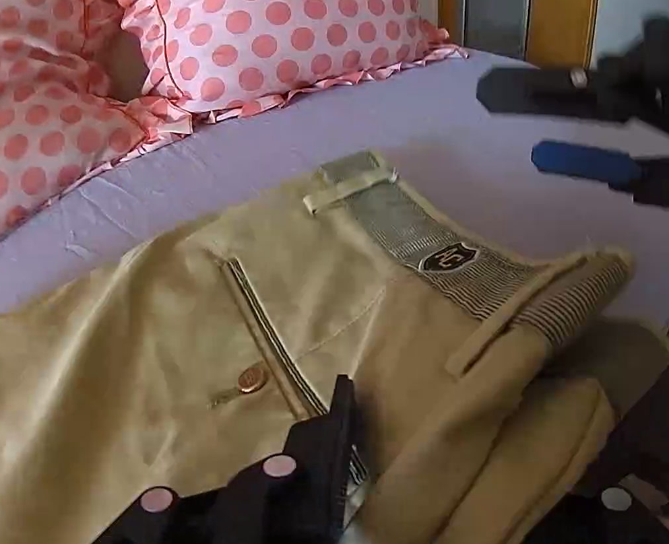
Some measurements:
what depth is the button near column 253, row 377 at 0.146 metres
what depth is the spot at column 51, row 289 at 0.234 metres
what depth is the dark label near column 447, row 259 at 0.157 metres
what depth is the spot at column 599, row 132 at 0.333 metres
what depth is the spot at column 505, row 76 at 0.116 metres
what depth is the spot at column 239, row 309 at 0.169 metres
